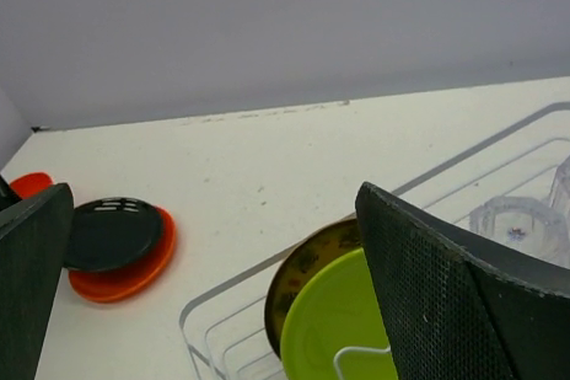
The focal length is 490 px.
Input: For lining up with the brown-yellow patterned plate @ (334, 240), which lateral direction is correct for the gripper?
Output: Right.
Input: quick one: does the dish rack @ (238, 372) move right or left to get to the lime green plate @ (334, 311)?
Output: Right.
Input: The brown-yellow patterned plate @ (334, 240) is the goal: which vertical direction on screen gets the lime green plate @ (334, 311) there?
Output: Up.
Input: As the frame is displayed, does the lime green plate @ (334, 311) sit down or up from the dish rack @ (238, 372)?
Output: Up.
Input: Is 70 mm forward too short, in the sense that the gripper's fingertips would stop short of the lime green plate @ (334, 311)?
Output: No.
